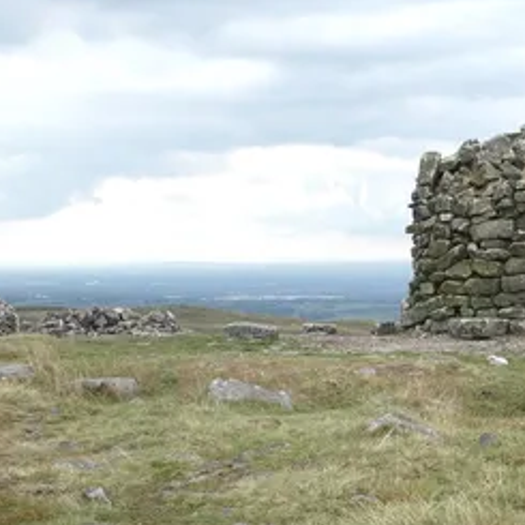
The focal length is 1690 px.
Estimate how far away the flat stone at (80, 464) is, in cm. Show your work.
Edge pixels: (54, 464), (100, 464)
Physical span ≈ 28.9 cm
Span in the image = 100 - 54 = 46 px
Depth = focal length · physical span / span in the image = 1690 · 28.9 / 46 = 1061.8 cm
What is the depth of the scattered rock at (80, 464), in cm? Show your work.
Edge pixels: (54, 464), (100, 464)
Physical span ≈ 28.9 cm
Span in the image = 100 - 54 = 46 px
Depth = focal length · physical span / span in the image = 1690 · 28.9 / 46 = 1061.8 cm
